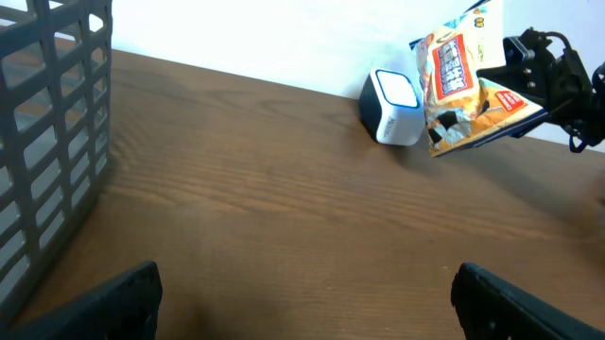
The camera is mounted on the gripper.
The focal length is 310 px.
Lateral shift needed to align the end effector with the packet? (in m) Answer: Right 0.204 m.
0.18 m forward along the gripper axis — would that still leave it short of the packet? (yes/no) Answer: Yes.
